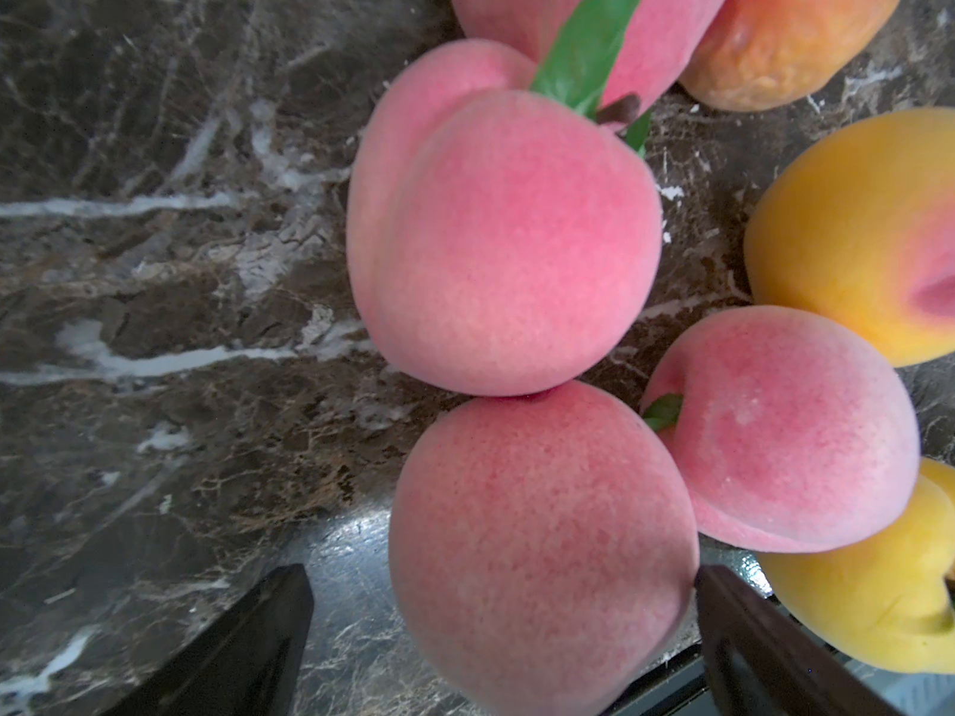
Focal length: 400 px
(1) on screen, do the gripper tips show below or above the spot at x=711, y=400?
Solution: below
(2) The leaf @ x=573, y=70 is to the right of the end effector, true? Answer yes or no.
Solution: yes
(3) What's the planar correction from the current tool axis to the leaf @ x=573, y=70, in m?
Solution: right: 0.014 m; up: 0.099 m
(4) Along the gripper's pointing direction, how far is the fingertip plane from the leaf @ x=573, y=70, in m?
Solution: around 0.031 m
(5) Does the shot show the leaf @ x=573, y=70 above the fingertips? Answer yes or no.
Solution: yes
